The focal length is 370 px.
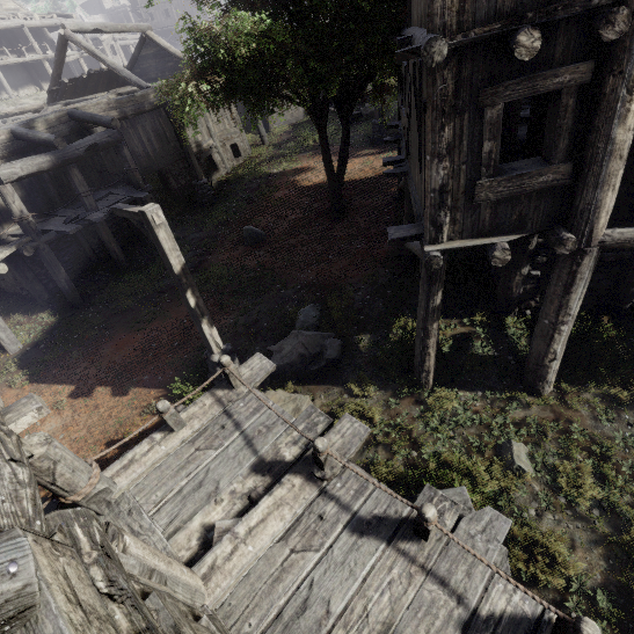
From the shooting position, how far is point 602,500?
5991 millimetres

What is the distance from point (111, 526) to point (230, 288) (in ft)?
35.7

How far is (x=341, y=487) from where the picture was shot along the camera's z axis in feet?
16.6

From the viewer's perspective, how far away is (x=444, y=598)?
400 centimetres

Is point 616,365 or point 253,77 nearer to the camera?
point 616,365

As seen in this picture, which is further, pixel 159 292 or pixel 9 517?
pixel 159 292

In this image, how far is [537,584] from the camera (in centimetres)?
543

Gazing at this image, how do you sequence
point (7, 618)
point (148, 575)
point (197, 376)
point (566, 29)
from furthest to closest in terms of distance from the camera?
1. point (197, 376)
2. point (566, 29)
3. point (148, 575)
4. point (7, 618)

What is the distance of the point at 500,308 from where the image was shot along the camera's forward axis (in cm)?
919

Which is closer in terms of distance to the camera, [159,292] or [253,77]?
[253,77]

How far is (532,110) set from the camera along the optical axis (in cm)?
662

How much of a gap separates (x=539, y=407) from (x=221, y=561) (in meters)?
6.42

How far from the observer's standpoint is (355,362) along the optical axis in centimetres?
925

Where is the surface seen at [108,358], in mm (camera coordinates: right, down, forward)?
(-6403, 1268, 11647)

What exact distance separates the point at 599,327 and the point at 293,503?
23.8 feet

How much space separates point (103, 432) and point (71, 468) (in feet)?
18.7

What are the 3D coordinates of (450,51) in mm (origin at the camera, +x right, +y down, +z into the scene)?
(1687, -3356, 4563)

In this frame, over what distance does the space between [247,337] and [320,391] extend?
3.22m

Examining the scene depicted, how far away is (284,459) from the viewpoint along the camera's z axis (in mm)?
5643

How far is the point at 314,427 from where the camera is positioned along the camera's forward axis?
19.7 feet

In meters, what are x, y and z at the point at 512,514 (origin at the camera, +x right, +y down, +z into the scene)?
(3.27, 3.27, 6.15)

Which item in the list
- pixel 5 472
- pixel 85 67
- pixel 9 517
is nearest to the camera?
pixel 9 517

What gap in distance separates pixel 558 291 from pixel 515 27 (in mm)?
4000
